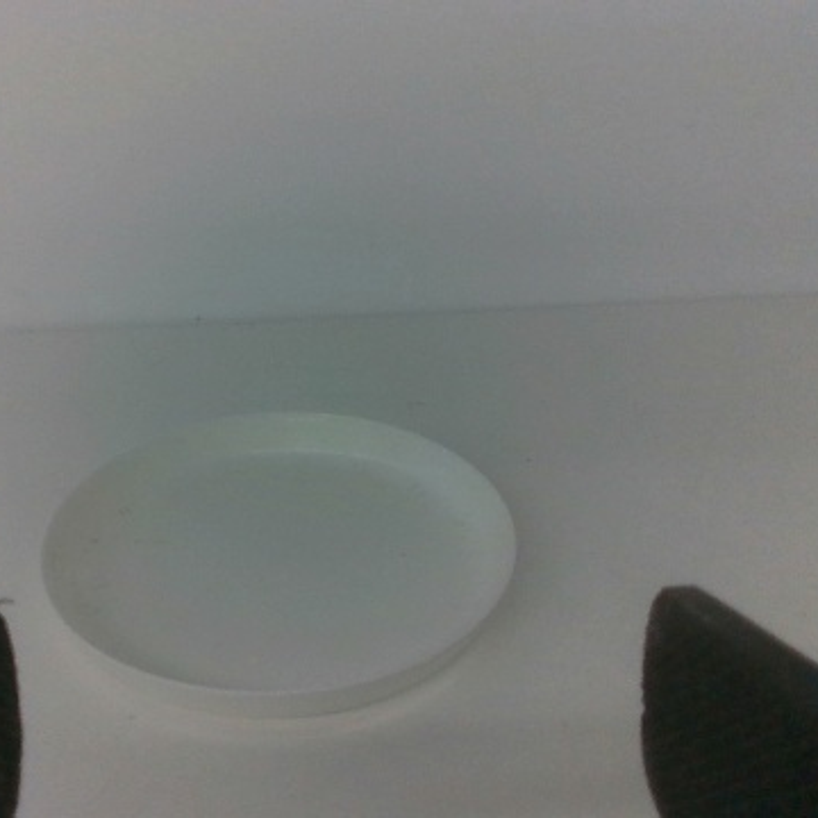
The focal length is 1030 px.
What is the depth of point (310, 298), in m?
0.64
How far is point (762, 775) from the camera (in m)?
0.09
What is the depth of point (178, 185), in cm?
60.2
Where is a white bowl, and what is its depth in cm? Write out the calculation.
Pixel: (282, 553)
Opposite edges: (68, 495), (491, 610)
Size in the image = √((491 - 68)² + (610 - 495)²) = 438 px
Actual size ≈ 18.7 cm
Distance = focal length × actual size / size in the image = 1030 × 18.7 / 438 = 44.0 cm
